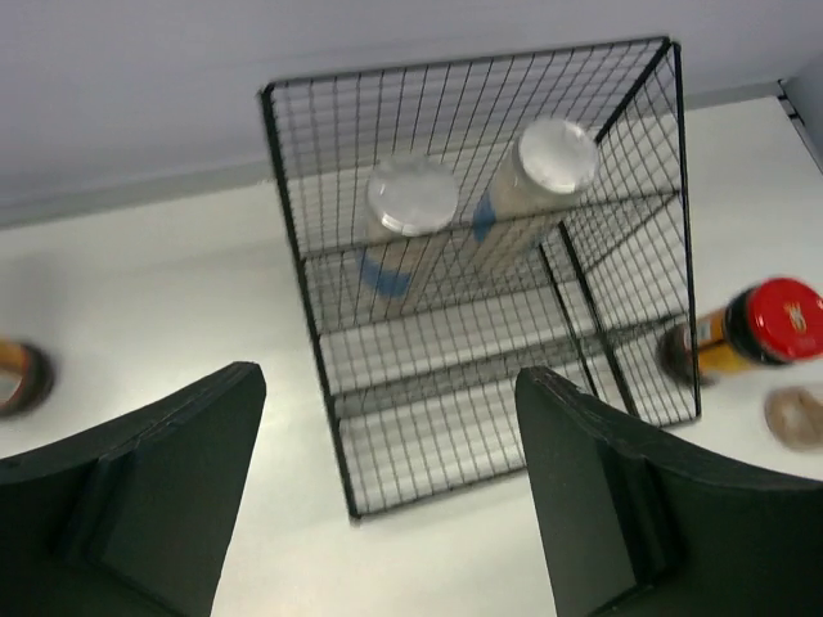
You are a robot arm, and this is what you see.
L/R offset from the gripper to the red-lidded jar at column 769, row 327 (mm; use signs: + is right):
+271
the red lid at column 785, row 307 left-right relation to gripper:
right
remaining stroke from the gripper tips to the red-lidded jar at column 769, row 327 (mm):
145
